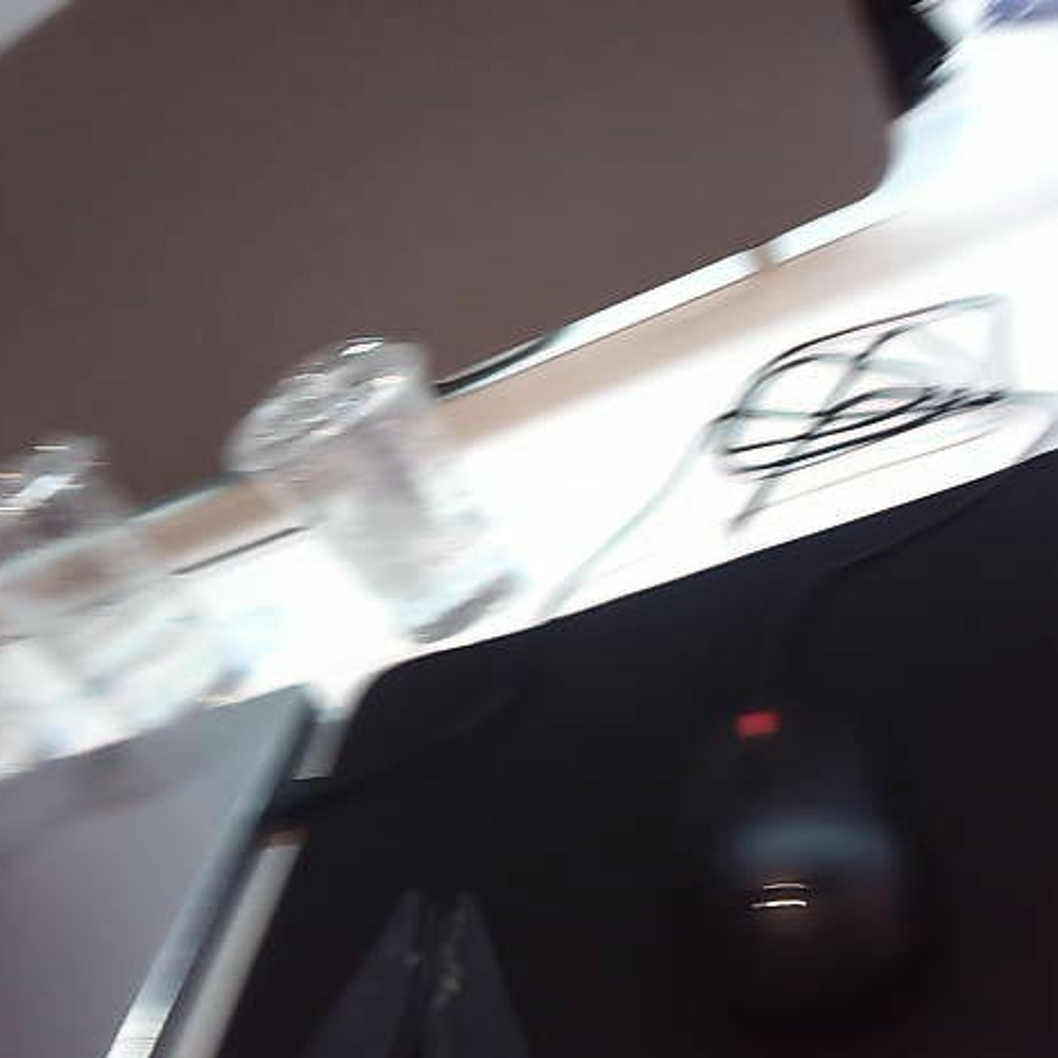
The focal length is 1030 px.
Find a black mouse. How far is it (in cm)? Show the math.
Position in the image: (796, 855)
Endpoints: (683, 877), (912, 843)
Size in pixels = √((912 − 683)² + (877 − 843)²) = 232 px
Real size ≈ 5.7 cm
Distance from the camera = focal length × real size / size in pixels = 1030 × 5.7 / 232 = 25.3 cm
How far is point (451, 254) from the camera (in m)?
0.698
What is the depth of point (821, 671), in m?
0.338
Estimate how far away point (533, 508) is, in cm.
55.7
